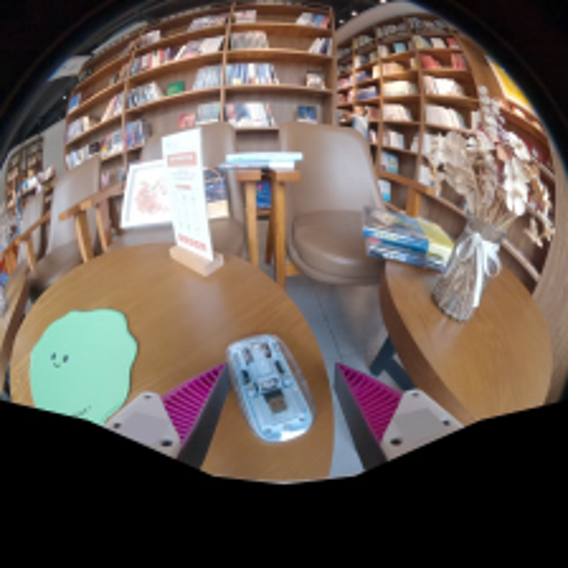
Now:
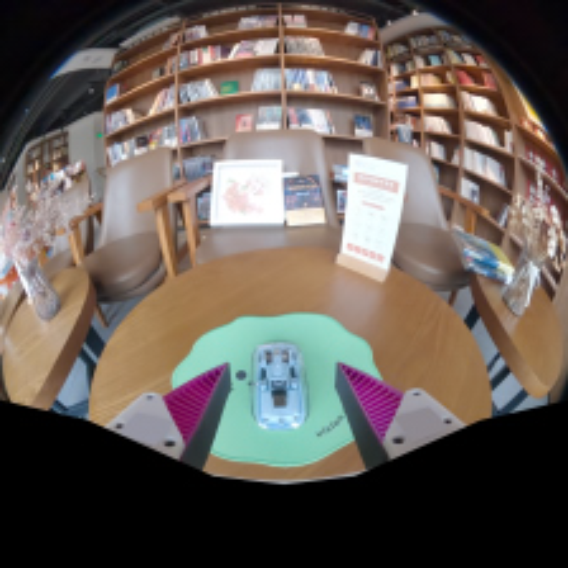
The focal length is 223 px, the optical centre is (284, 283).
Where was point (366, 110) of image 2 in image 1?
[313, 100]
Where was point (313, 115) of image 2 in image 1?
[252, 109]
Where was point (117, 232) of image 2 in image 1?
[60, 239]
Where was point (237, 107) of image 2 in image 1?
[181, 107]
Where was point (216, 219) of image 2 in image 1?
[127, 221]
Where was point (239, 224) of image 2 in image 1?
[146, 224]
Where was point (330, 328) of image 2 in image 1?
[117, 326]
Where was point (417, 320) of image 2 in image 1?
[218, 325]
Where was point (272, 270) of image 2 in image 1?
[115, 268]
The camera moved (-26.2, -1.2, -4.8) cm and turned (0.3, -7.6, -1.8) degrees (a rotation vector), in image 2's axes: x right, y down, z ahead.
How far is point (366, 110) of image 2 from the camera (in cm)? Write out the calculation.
In image 1: (313, 100)
Lens distortion: too large to triangulate
Depth by eye ≈ 149.9 cm
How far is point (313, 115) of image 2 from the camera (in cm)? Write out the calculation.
In image 1: (252, 109)
Lens distortion: too large to triangulate
Depth by eye ≈ 137.8 cm
